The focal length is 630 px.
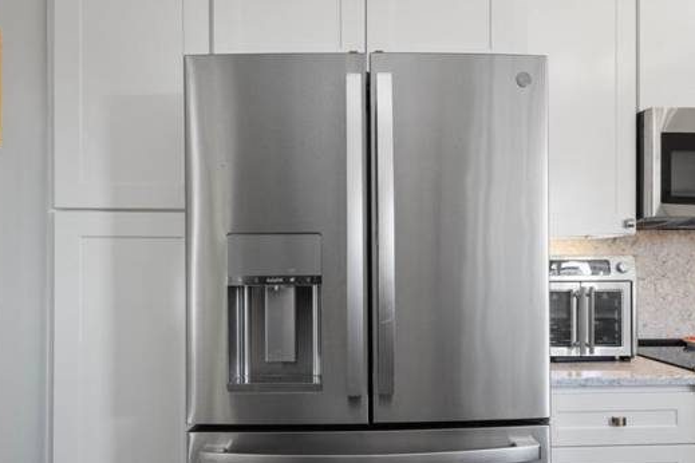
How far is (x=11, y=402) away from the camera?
5.40 ft

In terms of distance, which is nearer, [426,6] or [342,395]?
[342,395]

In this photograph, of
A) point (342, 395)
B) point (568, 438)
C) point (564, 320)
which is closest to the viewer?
point (342, 395)

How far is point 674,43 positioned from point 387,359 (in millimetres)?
1610

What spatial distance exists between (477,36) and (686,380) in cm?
117

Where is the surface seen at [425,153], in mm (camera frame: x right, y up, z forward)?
(188, 188, 1541)

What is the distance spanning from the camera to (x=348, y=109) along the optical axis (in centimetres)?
154

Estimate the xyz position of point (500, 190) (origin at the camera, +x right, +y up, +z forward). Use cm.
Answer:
(37, 10, 154)

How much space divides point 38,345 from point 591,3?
2088 millimetres

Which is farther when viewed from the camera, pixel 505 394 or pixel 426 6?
pixel 426 6

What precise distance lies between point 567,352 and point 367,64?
3.97 feet

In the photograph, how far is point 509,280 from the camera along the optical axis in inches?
60.3

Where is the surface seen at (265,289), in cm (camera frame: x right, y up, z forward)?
(-20, -15, 158)

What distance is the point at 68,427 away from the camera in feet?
5.73

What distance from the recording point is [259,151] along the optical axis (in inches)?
60.5

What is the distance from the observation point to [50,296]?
1.79 metres

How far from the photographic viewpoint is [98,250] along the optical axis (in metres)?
1.79

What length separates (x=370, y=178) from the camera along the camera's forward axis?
1.55 meters

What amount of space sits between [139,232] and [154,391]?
446 millimetres

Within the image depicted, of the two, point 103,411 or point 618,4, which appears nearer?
point 103,411

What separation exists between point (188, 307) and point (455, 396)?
68 cm

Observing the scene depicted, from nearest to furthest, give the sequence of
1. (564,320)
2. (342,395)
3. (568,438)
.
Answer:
(342,395) < (568,438) < (564,320)

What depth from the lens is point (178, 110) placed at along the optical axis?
1826 mm
